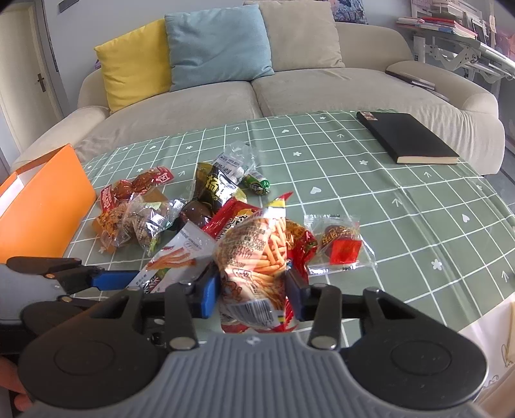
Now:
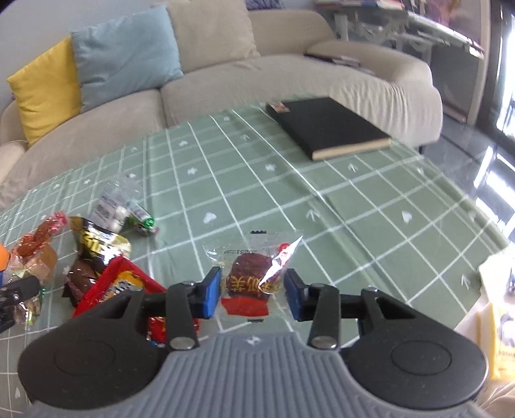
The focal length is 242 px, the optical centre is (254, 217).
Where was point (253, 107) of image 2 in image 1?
[345, 112]
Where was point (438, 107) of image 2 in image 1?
[501, 140]
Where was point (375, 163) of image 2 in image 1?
[445, 174]
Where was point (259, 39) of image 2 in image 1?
[344, 50]
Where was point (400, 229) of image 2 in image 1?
[460, 226]
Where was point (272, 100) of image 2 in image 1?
[360, 109]
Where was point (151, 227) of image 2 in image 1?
[267, 188]
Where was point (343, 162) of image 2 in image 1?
[420, 169]
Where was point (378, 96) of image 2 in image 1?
[449, 120]
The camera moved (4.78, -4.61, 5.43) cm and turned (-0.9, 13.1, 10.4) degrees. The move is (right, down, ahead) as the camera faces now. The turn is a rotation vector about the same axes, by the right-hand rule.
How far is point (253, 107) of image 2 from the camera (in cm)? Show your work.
Match in image 1: (345, 112)
Lens distortion: too large to triangulate
Depth ≈ 45.7 cm
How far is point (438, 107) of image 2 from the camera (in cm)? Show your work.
Match in image 1: (501, 140)
Lens distortion: too large to triangulate
Depth ≈ 68.8 cm
